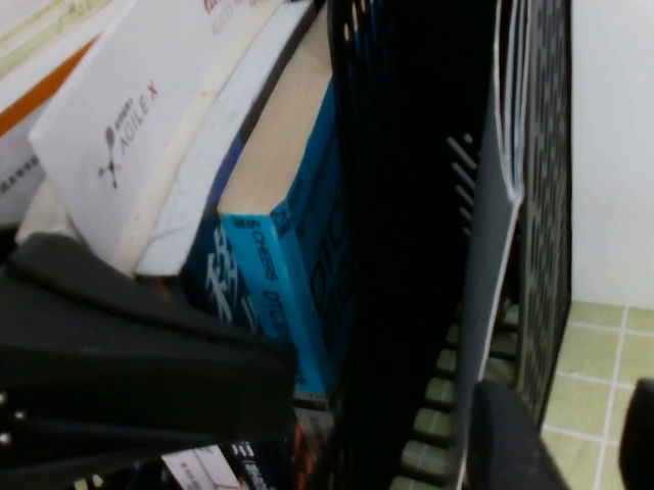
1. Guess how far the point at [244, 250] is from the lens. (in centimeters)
roughly 24 cm
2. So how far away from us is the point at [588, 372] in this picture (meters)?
roughly 0.40 m
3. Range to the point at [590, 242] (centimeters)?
roughly 40 cm
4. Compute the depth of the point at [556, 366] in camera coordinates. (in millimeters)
roughly 405 mm
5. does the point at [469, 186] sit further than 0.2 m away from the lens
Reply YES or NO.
YES
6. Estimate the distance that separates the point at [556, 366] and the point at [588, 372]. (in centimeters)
roughly 2 cm
